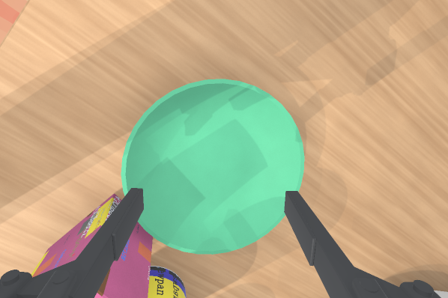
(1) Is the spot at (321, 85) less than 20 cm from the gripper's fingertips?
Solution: Yep.
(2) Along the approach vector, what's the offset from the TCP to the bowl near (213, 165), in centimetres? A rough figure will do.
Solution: About 7 cm.
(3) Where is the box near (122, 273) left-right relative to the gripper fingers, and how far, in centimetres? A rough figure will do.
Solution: Left: 5 cm.
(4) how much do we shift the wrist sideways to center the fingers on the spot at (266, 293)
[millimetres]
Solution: Right: 52 mm.
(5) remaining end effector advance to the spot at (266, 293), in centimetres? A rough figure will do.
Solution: About 9 cm.
